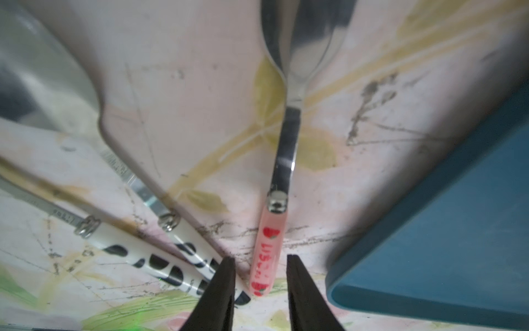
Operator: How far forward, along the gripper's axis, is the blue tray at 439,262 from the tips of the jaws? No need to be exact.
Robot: 1 cm
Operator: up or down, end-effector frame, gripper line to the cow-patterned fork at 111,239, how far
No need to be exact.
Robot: Up by 2 cm
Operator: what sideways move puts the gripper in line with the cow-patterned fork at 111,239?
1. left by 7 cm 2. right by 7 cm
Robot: 1
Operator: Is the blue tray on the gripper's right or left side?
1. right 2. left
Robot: 1
